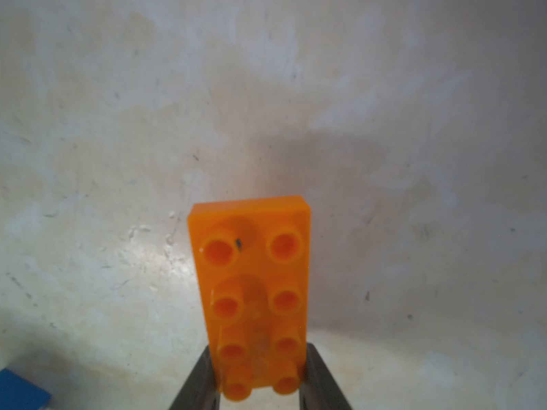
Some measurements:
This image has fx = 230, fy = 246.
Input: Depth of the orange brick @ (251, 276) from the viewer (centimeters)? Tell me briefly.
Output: It's about 6.5 cm away.
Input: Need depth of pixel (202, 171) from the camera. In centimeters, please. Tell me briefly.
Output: 9.6 cm.
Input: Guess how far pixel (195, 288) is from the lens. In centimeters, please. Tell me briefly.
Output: 10.7 cm.
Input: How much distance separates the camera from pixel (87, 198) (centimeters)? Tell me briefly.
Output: The camera is 10.2 cm from pixel (87, 198).
